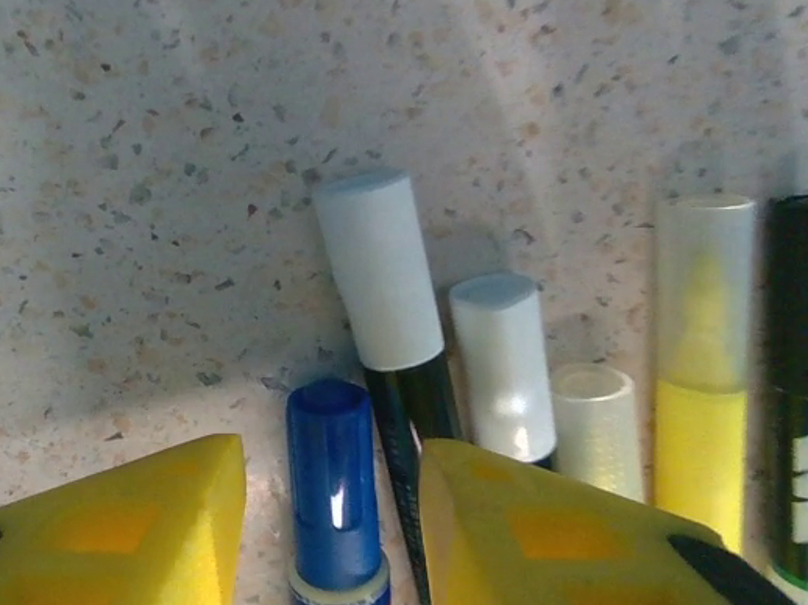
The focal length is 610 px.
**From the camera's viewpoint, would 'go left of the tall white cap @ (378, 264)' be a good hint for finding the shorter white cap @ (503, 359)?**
no

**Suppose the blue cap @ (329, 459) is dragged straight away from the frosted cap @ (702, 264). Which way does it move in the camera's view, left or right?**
left

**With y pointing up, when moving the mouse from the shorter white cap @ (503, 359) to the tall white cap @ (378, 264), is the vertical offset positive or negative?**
positive

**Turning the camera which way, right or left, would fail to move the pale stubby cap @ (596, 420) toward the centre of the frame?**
left

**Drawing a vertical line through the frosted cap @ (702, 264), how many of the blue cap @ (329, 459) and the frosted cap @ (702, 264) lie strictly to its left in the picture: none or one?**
one

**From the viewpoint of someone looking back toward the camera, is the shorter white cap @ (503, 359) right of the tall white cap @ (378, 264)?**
no

